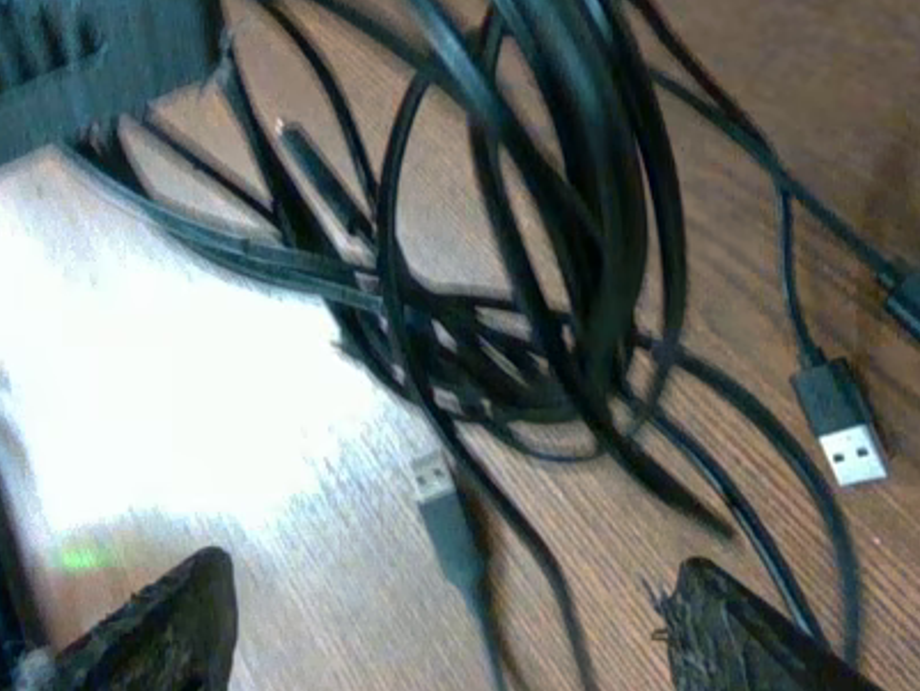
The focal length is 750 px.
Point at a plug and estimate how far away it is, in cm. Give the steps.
Location: (829, 396)
Edge pixels: (816, 366), (867, 481)
Size in the image = sqrt((867 - 816)**2 + (481 - 366)**2) = 126 px
Actual size ~ 2.9 cm
Depth = focal length * actual size / size in the image = 750 * 2.9 / 126 = 17.3 cm
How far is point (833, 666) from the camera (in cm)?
6.5
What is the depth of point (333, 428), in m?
0.273
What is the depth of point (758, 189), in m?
0.206
